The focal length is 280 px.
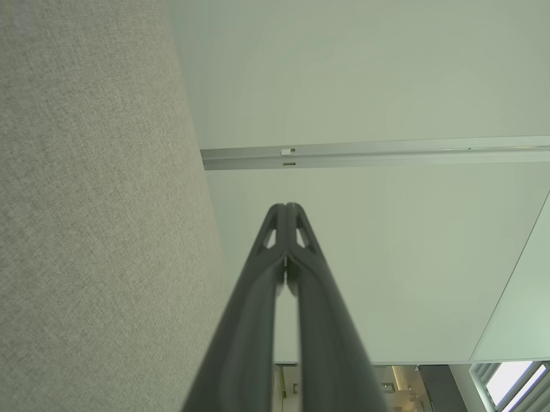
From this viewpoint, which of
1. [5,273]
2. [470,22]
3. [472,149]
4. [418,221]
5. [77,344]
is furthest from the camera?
[418,221]

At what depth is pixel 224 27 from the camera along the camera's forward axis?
579 mm

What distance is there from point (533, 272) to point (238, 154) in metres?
1.057

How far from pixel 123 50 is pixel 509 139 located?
846 mm

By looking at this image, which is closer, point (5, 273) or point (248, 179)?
point (5, 273)

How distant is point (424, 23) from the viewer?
55.0 cm

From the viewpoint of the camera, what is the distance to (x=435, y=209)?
808 mm

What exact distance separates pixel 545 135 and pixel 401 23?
0.474 m

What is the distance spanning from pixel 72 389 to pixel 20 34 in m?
0.208

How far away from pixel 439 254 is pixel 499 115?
456mm

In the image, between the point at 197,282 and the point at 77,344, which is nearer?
the point at 77,344

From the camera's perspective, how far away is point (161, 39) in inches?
11.76

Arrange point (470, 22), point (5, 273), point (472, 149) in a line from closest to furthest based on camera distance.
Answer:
point (5, 273), point (470, 22), point (472, 149)

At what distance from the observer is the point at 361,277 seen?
0.956 m

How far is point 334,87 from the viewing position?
632mm

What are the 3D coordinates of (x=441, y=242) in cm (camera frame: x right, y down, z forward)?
(53.0, 11.6, 87.5)

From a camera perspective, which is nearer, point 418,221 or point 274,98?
point 274,98

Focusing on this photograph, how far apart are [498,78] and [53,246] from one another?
83.2 centimetres

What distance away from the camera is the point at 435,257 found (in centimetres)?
90.3

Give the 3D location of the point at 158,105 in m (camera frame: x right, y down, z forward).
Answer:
(-0.119, -0.105, 0.283)

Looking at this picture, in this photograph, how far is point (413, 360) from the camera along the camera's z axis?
1182 mm

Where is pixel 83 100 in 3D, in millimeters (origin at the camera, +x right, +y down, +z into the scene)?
(-127, -70, 179)

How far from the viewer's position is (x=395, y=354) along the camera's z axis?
3.839 feet
